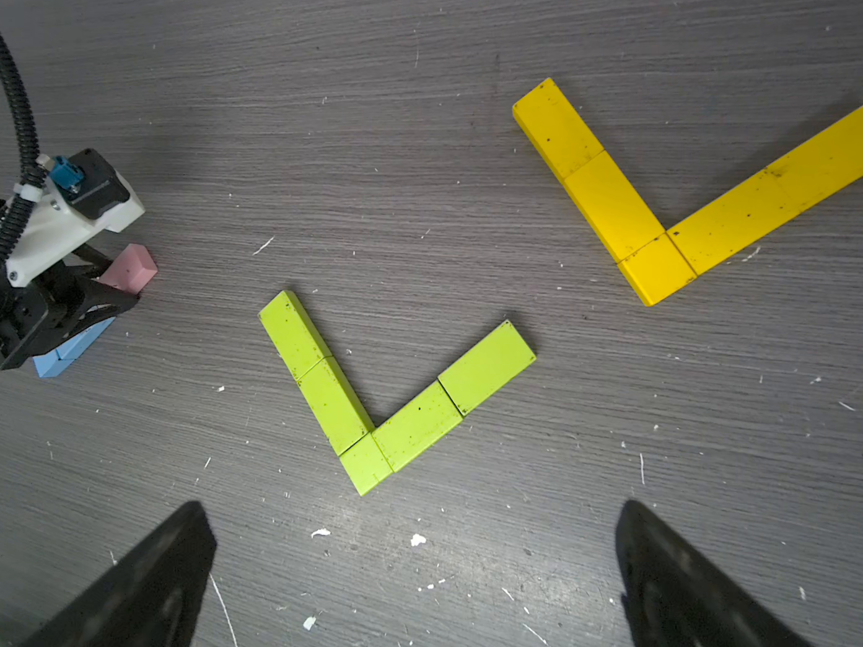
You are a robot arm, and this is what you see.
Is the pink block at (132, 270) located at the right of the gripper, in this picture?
nope
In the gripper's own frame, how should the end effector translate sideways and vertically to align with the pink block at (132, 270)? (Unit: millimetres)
left 263mm, then down 70mm
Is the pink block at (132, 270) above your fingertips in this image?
yep
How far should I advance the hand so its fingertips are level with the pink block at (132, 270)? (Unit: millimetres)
275mm
